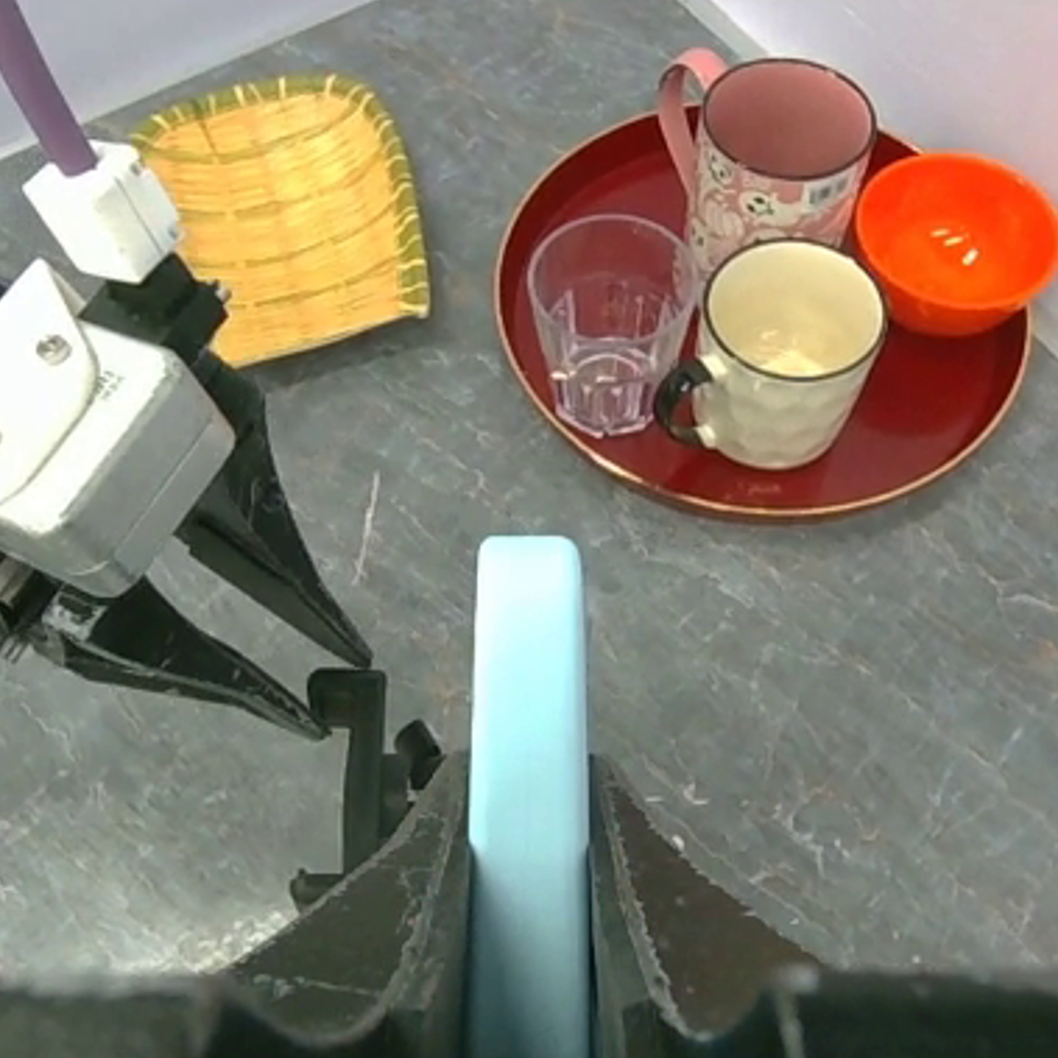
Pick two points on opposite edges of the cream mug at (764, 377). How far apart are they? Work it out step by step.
Physical size ≈ 11.4 cm
Edge pixels: (726, 457), (827, 249)
Apparent size = √((827 - 726)² + (457 - 249)²) = 231 px
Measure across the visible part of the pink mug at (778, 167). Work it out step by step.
Physical size ≈ 9.2 cm
Edge pixels: (754, 63), (794, 235)
Apparent size = √((794 - 754)² + (235 - 63)²) = 177 px
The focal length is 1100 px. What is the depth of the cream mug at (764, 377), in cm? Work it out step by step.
Distance = focal length × physical size / apparent size = 1100 × 11.4 / 231 = 54.3 cm
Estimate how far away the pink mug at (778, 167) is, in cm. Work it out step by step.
Distance = focal length × physical size / apparent size = 1100 × 9.2 / 177 = 57.2 cm
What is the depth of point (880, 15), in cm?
66.0
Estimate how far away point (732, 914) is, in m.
0.092
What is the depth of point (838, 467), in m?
0.589
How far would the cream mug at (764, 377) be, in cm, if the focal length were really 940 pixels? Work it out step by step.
Distance = focal length × physical size / apparent size = 940 × 11.4 / 231 = 46.4 cm
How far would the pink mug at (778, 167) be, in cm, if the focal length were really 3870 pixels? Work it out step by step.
Distance = focal length × physical size / apparent size = 3870 × 9.2 / 177 = 201.2 cm
